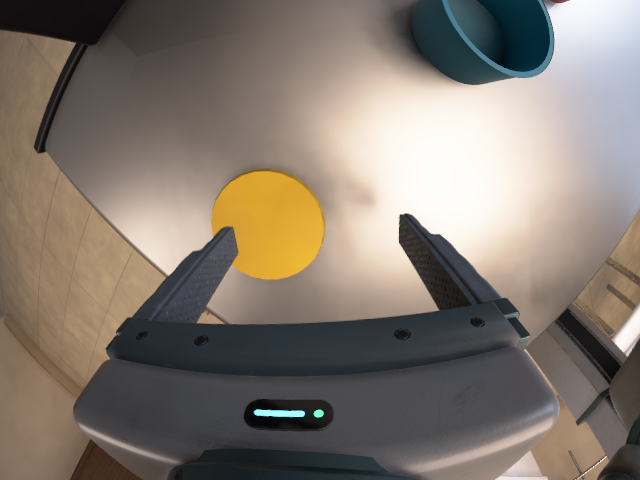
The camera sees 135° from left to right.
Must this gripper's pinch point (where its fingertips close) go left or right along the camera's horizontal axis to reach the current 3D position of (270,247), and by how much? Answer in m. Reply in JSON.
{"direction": "left", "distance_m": 0.046}

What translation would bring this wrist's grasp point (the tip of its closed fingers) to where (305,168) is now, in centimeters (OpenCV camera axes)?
(-1.0, -6.1, 3.5)

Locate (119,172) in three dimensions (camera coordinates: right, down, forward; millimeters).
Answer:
(-225, -76, 239)

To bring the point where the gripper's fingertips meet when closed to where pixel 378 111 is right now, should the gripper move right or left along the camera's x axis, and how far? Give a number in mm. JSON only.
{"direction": "right", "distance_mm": 56}

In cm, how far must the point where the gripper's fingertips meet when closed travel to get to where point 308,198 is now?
5.1

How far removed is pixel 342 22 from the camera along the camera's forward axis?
0.189 meters

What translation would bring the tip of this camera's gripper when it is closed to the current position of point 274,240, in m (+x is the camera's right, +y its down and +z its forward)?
(-0.041, 0.005, 0.053)

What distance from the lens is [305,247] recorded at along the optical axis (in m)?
0.264

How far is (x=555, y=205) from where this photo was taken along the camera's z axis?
0.826 feet

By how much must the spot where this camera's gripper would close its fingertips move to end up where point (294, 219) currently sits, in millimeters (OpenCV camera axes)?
(-21, -15, 45)

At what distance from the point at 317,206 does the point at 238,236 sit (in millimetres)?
84

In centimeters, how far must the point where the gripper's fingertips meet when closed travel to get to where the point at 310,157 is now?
7.7

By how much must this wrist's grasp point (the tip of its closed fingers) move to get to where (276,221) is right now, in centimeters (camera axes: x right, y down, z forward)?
(-3.8, -1.3, 4.6)

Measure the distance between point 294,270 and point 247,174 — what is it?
10.6cm

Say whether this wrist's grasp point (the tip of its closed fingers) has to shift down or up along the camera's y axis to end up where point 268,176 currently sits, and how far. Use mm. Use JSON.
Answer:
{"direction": "up", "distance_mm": 53}

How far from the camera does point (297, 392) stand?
5.4cm

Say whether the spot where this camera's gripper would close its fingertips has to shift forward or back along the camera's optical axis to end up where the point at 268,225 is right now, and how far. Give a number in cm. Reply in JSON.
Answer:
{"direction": "forward", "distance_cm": 4.7}

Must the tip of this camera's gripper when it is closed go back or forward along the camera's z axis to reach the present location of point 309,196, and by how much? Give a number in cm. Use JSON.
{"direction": "forward", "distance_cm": 3.7}

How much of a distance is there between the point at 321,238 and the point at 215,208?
10.8 cm

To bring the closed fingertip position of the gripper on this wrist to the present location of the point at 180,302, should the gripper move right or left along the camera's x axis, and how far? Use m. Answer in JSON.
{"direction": "left", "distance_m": 0.066}
